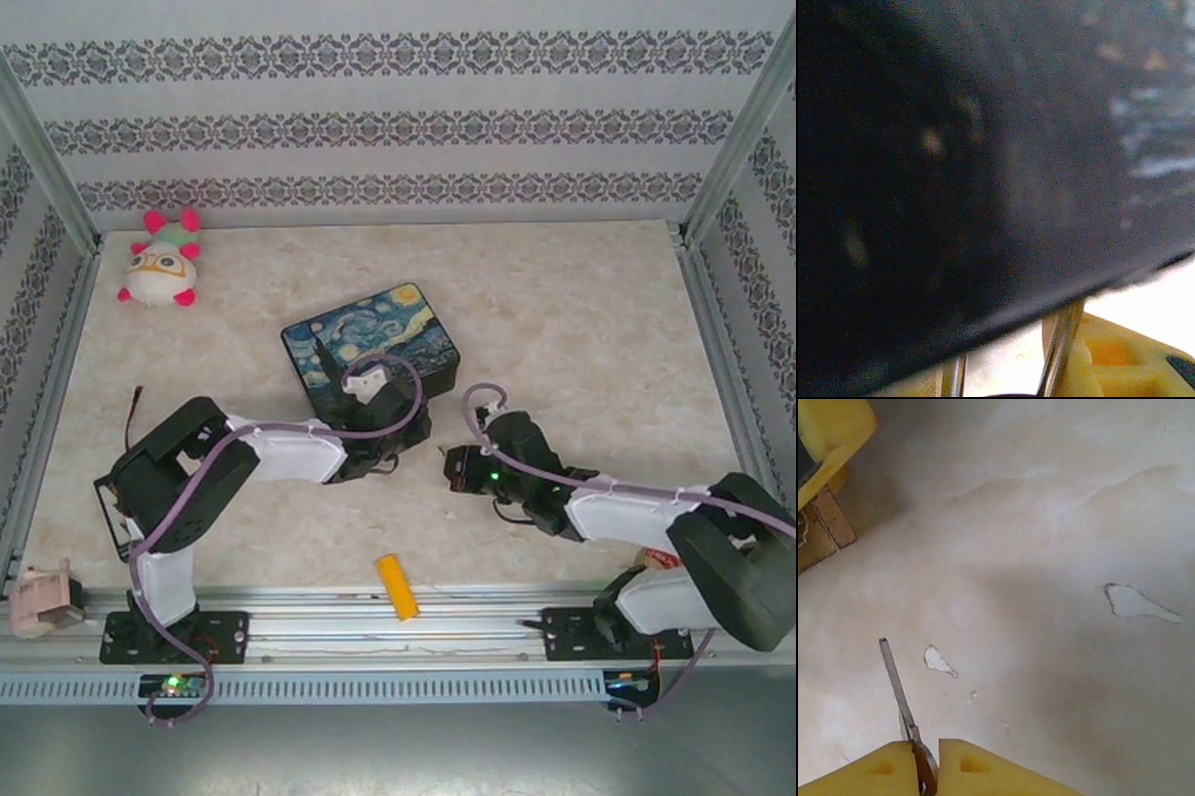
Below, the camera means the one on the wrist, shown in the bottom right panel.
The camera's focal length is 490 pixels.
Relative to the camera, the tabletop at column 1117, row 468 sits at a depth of 0.12 m.
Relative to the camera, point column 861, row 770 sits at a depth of 0.08 m.
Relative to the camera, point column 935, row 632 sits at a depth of 0.13 m.
